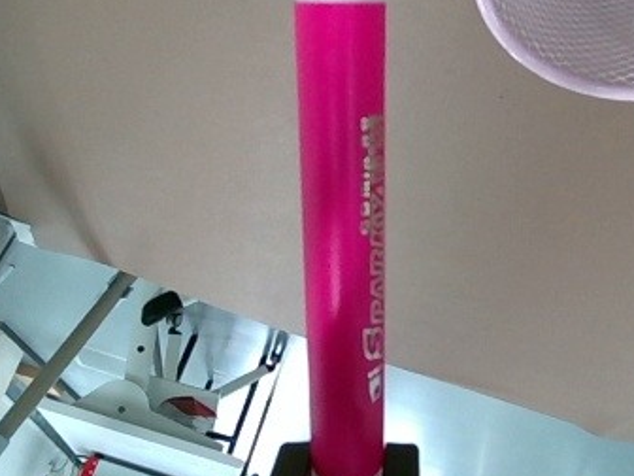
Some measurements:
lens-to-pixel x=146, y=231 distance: 66.4 centimetres
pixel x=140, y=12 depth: 40.6 centimetres
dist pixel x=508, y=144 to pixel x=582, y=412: 44.0 centimetres
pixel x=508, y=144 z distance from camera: 40.5 centimetres
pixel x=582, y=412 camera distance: 73.9 centimetres
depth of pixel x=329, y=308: 12.9 centimetres
